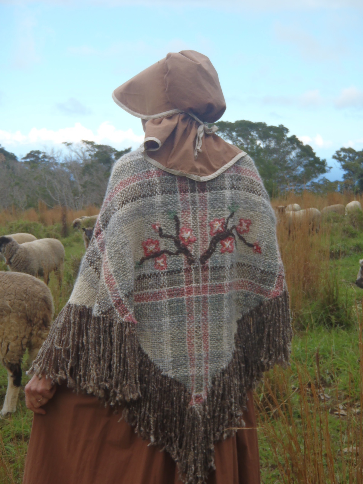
Q: depth from camera for the bonnet tie string located at <201, 133>
A: 154 cm.
Q: depth from camera for the cherry blossom embroidery located at <190, 239>
A: 147 cm.
Q: depth from camera for the brown bonnet
A: 153 cm.
Q: depth from camera for point <244, 355>
A: 159 cm.
Q: depth from camera for point <162, 278>
A: 147 cm.
Q: depth from camera for point <199, 76>
A: 151 cm.
Q: Estimate the distance between the camera and point <114, 325>.
A: The camera is 141 cm from point <114, 325>.
